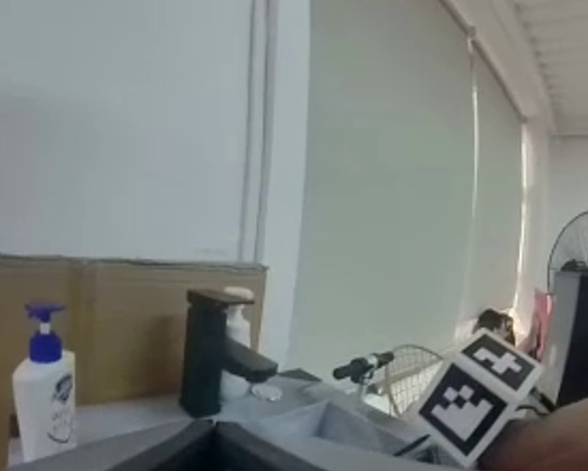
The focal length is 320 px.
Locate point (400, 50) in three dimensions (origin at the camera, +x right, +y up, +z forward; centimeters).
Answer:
(50.2, 82.3, 138.5)

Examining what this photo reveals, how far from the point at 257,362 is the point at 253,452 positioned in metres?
0.273

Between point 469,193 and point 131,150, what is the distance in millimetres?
2053

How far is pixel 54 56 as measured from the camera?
346 millimetres

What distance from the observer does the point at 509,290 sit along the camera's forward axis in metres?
3.068

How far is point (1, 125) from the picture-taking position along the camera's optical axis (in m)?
0.302

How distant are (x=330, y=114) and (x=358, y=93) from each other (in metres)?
0.198

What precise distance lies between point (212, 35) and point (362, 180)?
0.769 metres

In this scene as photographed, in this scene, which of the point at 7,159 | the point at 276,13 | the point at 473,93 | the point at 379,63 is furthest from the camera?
the point at 473,93

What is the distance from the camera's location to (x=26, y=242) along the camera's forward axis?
327 millimetres

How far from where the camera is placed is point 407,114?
140.4 cm

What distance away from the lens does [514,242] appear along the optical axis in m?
3.051

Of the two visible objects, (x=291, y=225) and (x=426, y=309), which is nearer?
(x=291, y=225)

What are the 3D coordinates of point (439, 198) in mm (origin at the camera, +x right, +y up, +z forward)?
(745, 195, 1659)

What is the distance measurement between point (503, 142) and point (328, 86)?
2370 millimetres

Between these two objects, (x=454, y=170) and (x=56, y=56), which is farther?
(x=454, y=170)

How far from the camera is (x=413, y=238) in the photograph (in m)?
1.475

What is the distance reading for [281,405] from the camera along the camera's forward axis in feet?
1.495

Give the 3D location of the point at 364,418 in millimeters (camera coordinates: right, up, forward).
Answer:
(115, -268, 447)

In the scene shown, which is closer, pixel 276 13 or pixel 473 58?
pixel 276 13

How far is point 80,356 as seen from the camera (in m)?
0.354

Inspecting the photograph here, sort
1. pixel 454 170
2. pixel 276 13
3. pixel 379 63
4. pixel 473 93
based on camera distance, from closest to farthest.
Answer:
pixel 276 13 → pixel 379 63 → pixel 454 170 → pixel 473 93

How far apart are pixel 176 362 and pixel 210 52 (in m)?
0.536
